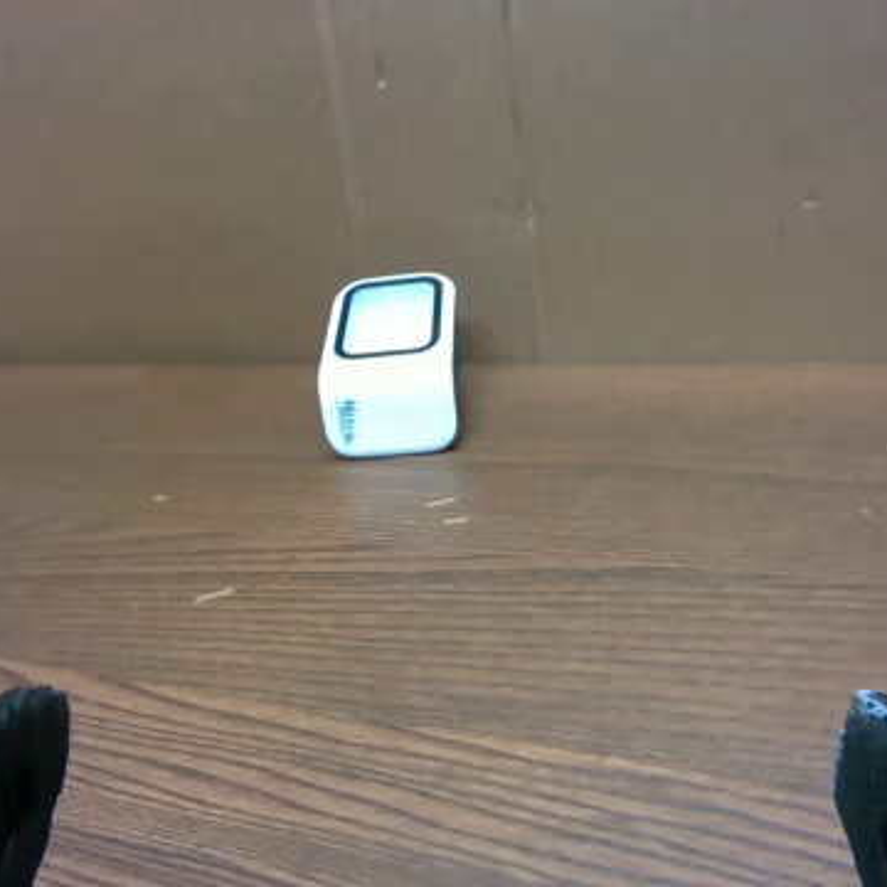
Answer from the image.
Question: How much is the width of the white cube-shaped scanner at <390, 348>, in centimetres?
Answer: 9.1cm

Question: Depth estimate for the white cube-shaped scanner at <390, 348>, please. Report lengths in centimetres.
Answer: 53.1cm

